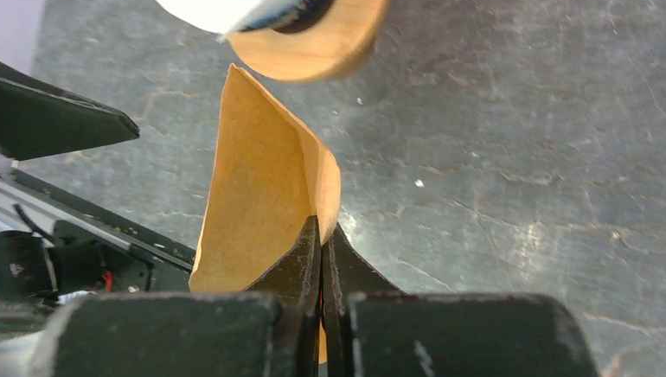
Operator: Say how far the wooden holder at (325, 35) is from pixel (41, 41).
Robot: 58.7 cm
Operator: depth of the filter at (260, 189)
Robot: 15.6 cm
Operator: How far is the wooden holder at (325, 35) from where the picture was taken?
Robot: 23.1 cm
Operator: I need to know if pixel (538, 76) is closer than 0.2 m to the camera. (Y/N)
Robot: N
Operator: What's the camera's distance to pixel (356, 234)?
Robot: 37.5 cm
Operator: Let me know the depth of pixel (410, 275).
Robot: 35.5 cm
